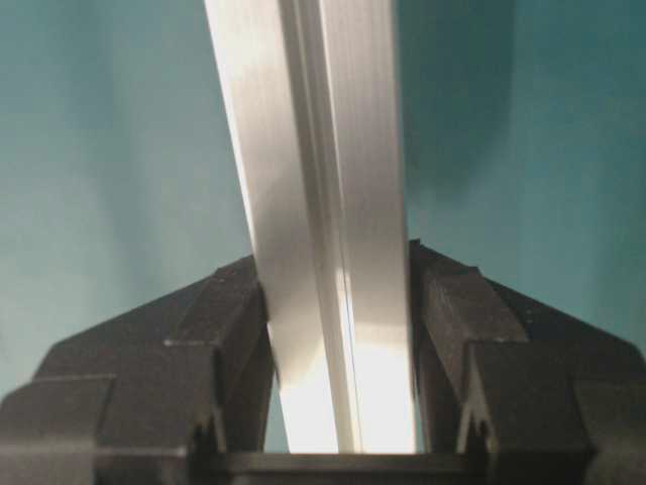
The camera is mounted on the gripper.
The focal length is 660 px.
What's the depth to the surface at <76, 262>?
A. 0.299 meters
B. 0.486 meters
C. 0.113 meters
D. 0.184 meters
A
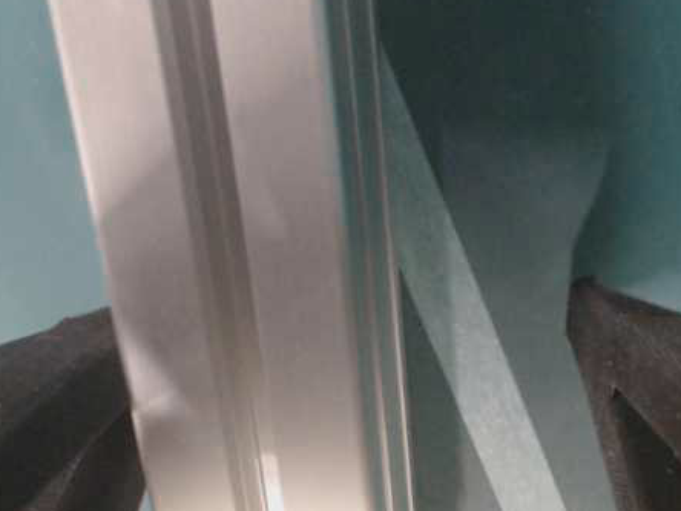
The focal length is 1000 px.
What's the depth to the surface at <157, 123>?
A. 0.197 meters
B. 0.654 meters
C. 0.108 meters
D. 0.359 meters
C
